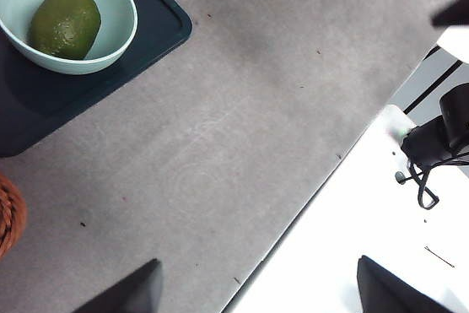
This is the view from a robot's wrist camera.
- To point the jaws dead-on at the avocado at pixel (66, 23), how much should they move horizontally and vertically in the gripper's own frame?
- 7.1 inches to the left, 3.1 inches up
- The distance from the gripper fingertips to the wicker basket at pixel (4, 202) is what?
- about 9.5 inches
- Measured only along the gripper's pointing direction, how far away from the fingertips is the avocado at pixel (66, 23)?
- about 10.9 inches
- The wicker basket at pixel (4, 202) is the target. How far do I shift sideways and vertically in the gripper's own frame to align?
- 7.3 inches to the left, 1.8 inches down
